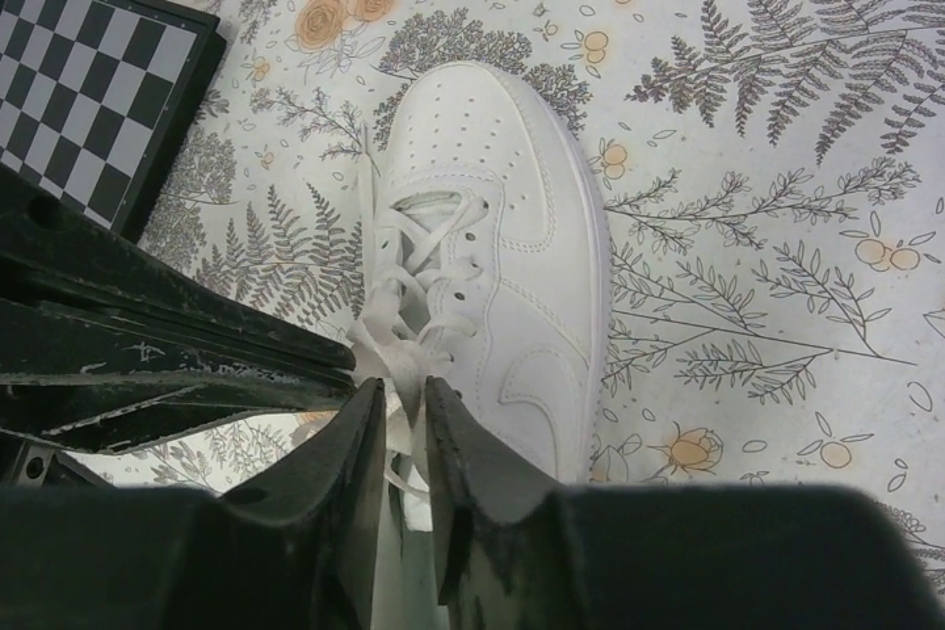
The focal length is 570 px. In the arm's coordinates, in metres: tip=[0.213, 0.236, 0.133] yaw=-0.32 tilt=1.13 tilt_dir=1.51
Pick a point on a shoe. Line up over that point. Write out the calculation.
Shoe: pixel (484, 315)
Going straight down, the gripper lands at: (411, 391)
Error right in the image ≈ 0.004 m
Error up in the image ≈ 0.029 m
Image right, in the arm's axes = (cos(yaw), sin(yaw)) = (cos(-0.32), sin(-0.32)) = (0.949, -0.315)
Image up, in the arm's axes = (-sin(yaw), cos(yaw)) = (0.315, 0.949)
Move = error right · image right + error up · image up = 0.004 · (0.949, -0.315) + 0.029 · (0.315, 0.949) = (0.013, 0.026) m
Target = tip + move = (0.213, 0.236) + (0.013, 0.026) = (0.226, 0.262) m
Distance to move = √(0.013² + 0.026²) = 0.029 m
Lined up before the move (within 0.02 m)? 0.029 ≥ 0.02, so no
